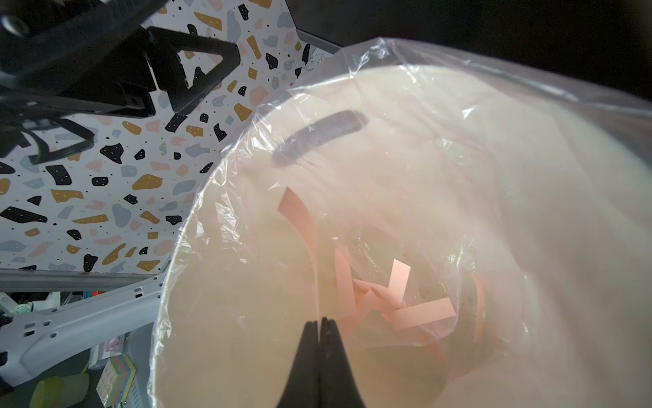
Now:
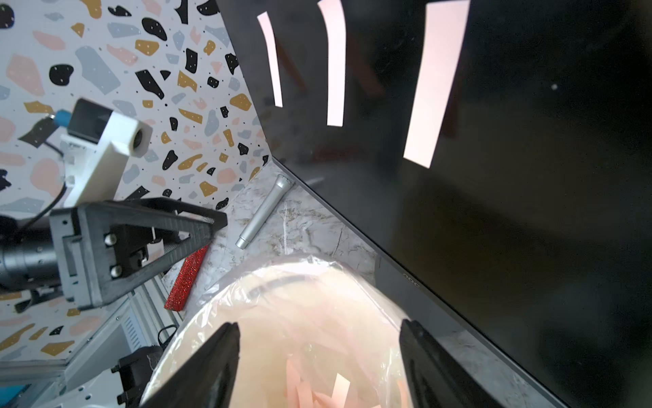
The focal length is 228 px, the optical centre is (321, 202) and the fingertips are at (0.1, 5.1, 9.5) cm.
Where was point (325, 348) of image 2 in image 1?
[377, 233]
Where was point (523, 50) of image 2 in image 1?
out of view
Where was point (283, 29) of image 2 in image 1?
out of view
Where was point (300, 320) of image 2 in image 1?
[345, 192]
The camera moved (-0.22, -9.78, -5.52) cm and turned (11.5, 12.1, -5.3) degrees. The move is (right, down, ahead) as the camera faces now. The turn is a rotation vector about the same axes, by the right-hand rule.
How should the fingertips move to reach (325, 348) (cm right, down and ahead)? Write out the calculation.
Same point in image 1: (377, 233)
Lens distortion: small, but non-square pixels can throw off triangulation
Estimated depth ≈ 31.7 cm
Right of the camera ≈ 0.5 cm
Down from the camera ≈ 18.9 cm
From the fingertips = (right, down, depth) - fingertips = (0.5, 18.9, 31.7) - (0.1, 5.1, 9.5) = (0.4, 13.8, 22.2) cm
Between the fingers? no
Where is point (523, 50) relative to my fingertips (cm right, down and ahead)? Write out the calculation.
Same point in image 1: out of view, so can't triangulate
Estimated depth ≈ 9.4 cm
Right of the camera ≈ 8.3 cm
Down from the camera ≈ -5.8 cm
From the fingertips = (right, down, depth) - fingertips = (8.3, -5.8, 9.4) - (0.1, 5.1, 9.5) = (8.2, -10.9, -0.1) cm
Between the fingers? no
